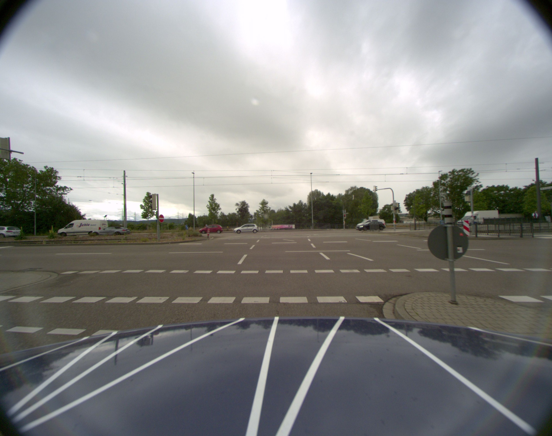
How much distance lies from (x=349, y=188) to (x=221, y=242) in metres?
66.1

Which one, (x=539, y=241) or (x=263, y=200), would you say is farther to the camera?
(x=263, y=200)

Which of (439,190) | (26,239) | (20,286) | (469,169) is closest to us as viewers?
(20,286)

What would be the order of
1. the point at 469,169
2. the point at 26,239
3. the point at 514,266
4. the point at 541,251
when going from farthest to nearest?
the point at 469,169
the point at 26,239
the point at 541,251
the point at 514,266

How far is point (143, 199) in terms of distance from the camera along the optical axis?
3839 centimetres

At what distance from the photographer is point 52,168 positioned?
127ft

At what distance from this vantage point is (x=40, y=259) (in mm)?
9199

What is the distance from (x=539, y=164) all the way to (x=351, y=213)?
45.6m

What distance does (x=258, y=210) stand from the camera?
42.5 meters

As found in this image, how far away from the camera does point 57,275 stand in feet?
20.5

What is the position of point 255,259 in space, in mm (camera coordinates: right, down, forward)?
(-911, 1633, 8111)

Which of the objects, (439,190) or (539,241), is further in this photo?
(439,190)

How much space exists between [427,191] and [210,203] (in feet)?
229

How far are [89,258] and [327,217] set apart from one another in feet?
214

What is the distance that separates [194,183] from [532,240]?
1741 inches

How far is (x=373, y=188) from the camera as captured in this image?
94.4 ft

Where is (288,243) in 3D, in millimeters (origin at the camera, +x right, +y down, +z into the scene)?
(760, 1609, 13528)

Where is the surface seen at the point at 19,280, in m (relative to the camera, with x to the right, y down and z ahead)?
(-7.69, 1.80, 5.78)

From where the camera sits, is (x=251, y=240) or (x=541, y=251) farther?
(x=251, y=240)

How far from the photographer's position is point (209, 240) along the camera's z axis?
656 inches

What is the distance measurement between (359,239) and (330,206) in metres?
58.2

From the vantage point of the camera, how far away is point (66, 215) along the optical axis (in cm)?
3828

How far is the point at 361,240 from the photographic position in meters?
14.5
